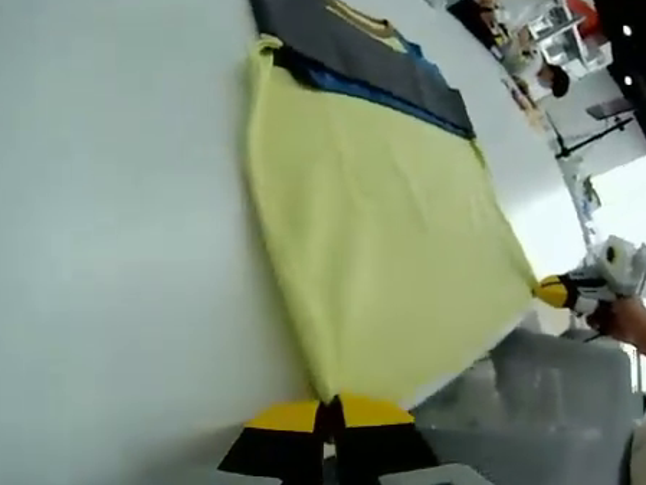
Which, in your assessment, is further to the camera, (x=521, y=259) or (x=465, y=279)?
(x=521, y=259)

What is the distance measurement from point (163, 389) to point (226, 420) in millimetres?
32

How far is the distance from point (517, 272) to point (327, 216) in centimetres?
29.9

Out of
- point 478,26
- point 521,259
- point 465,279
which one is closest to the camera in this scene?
point 465,279

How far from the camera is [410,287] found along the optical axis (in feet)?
0.658

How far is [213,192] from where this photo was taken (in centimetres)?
14.9

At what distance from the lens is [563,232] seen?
0.766 meters

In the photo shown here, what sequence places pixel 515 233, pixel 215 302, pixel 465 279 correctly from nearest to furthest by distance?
1. pixel 215 302
2. pixel 465 279
3. pixel 515 233

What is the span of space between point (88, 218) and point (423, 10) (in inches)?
36.17

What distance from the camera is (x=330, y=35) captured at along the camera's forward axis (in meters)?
0.256

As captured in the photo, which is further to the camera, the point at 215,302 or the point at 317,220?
the point at 317,220

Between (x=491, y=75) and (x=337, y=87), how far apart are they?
3.303 feet

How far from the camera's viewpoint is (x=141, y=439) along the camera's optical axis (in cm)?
9.2

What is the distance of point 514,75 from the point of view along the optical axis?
1542 millimetres

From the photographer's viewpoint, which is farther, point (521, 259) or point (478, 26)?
point (478, 26)

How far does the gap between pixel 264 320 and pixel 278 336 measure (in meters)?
0.011

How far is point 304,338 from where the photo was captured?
0.146 meters

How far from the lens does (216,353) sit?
0.411 feet

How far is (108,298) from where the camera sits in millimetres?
104

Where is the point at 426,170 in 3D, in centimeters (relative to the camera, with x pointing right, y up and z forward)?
(9.8, 6.9, 27.5)

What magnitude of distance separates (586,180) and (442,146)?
3.933 metres

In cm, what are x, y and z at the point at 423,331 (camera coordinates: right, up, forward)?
(6.8, -6.0, 19.3)

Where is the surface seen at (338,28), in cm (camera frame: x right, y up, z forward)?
(1.6, 23.7, 27.7)
